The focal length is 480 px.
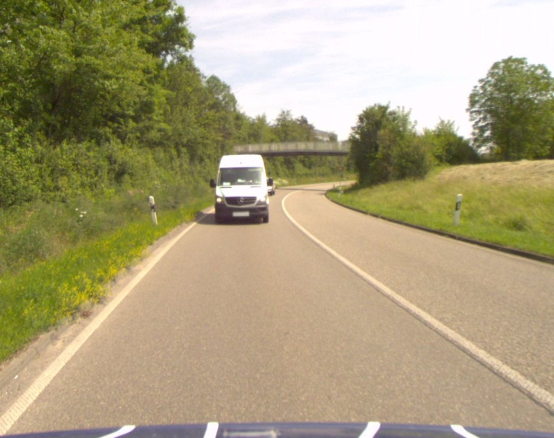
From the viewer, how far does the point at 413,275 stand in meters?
8.82

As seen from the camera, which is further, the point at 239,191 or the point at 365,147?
the point at 365,147

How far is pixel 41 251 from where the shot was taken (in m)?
8.64

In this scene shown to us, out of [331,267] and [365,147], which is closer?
[331,267]

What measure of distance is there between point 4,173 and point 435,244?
11.0 m

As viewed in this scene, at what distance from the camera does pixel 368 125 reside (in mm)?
50534

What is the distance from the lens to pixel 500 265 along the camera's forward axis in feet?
33.4

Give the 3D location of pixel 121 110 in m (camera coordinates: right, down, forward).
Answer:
(-8.69, -5.99, 24.85)

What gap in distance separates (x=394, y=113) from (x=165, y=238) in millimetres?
44558

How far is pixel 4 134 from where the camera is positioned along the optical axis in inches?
483

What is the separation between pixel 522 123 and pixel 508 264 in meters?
41.3

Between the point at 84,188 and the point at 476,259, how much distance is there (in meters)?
12.4

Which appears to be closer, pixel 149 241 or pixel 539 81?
pixel 149 241

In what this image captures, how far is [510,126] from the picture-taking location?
4611cm

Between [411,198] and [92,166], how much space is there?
1687 centimetres

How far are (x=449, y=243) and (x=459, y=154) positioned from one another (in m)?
38.5

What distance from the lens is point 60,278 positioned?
6.54 metres

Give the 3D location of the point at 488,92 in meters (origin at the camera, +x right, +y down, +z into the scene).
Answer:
(21.16, -13.18, 51.48)

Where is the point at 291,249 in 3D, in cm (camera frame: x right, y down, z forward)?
(25, 70, 1165)

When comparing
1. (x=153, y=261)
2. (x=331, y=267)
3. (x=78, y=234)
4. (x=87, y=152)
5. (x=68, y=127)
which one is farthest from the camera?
(x=68, y=127)

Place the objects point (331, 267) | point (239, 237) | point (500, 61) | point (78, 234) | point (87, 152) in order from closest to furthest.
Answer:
point (331, 267) → point (78, 234) → point (239, 237) → point (87, 152) → point (500, 61)

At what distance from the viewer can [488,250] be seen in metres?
11.7

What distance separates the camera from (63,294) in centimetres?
586
